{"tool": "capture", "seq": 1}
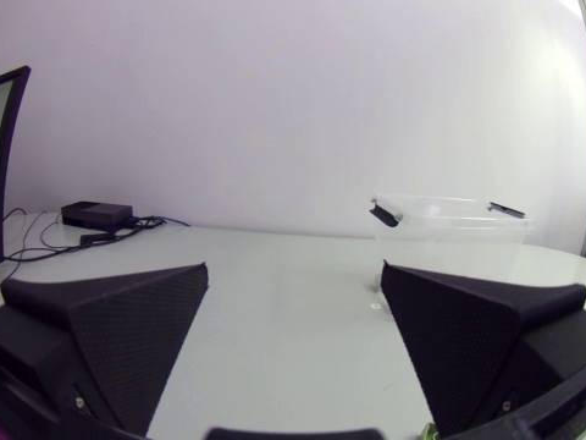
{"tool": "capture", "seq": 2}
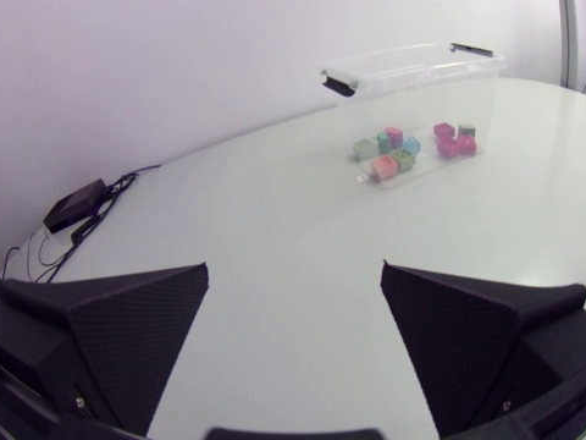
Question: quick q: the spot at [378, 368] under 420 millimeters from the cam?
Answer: Yes.

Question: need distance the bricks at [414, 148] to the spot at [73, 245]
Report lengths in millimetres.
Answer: 764 millimeters

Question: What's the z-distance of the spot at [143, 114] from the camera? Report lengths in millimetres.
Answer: That's 646 millimeters.

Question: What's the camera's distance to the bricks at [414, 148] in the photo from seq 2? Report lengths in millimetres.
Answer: Somewhere near 370 millimeters.

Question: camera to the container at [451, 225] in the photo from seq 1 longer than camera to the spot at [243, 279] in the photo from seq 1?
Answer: No.

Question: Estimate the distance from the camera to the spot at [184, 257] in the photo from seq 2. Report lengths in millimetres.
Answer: Depth: 411 millimeters.

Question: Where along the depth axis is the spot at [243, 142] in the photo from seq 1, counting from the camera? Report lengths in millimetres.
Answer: I'd estimate 747 millimeters.

